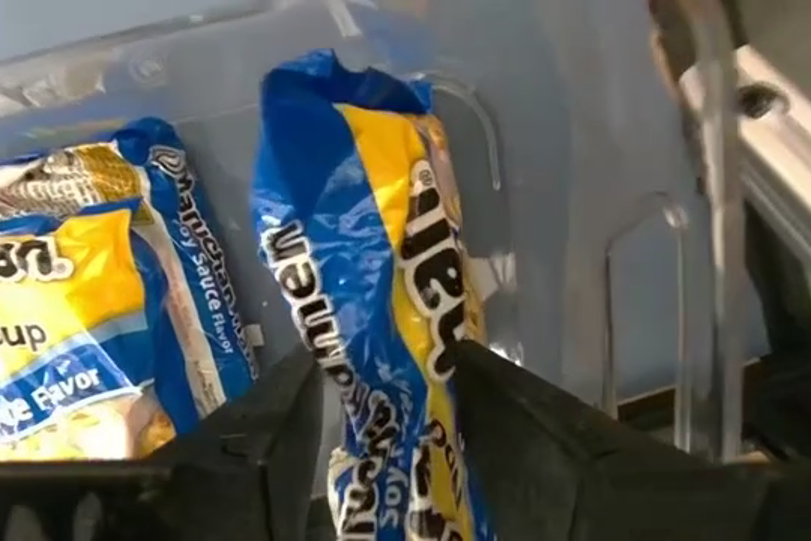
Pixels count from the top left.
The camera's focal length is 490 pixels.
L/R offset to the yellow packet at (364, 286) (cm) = left 0.6
